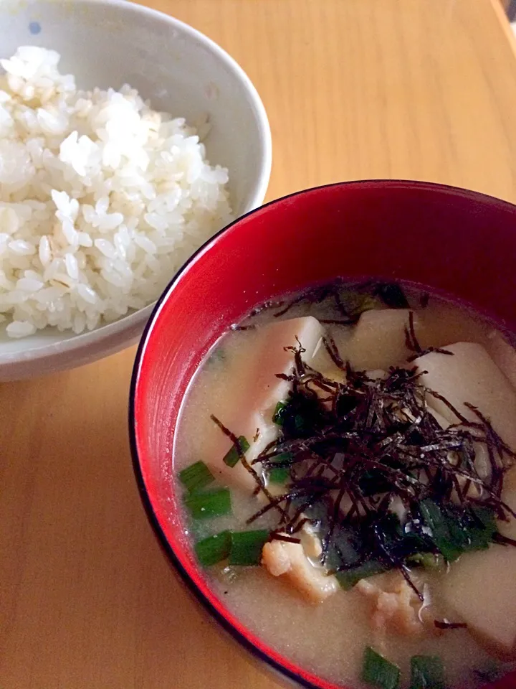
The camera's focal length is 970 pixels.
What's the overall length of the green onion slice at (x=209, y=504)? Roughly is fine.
Around 10 mm long.

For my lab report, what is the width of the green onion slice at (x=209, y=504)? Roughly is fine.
6 mm or so.

